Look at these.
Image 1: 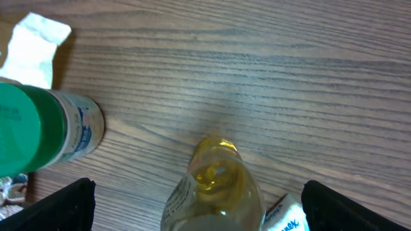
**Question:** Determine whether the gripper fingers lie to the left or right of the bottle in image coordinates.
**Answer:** right

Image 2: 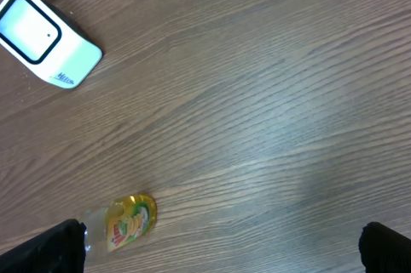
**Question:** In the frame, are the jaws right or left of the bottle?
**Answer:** right

